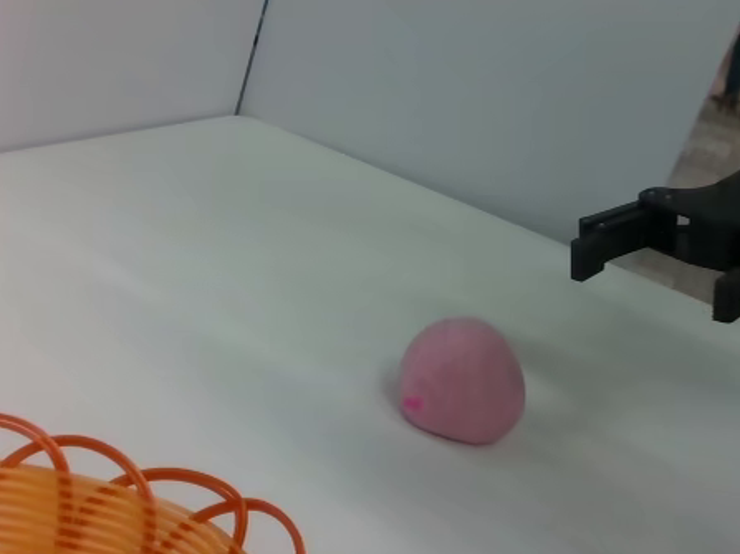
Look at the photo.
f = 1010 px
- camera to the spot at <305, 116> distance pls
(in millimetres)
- The camera is 966 millimetres from the spot at <305, 116>.
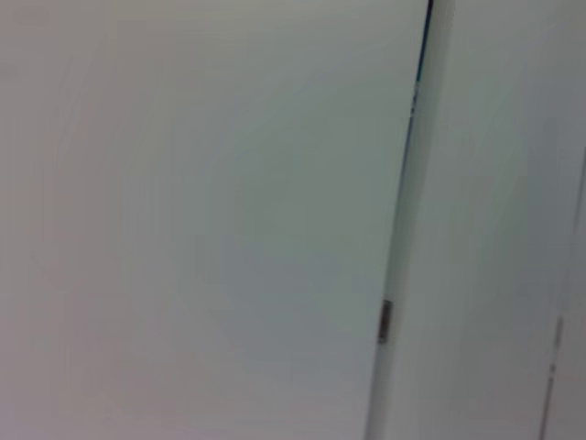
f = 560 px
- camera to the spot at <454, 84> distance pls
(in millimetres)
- The camera is 572 millimetres from the spot at <454, 84>.
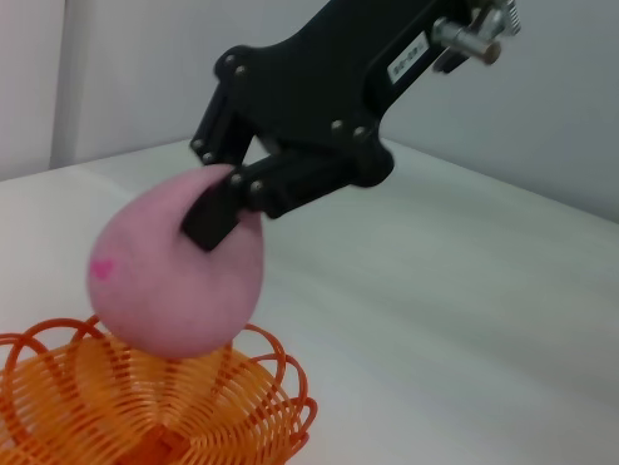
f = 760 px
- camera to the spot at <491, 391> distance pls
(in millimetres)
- The camera is 458 millimetres from the spot at <491, 391>.
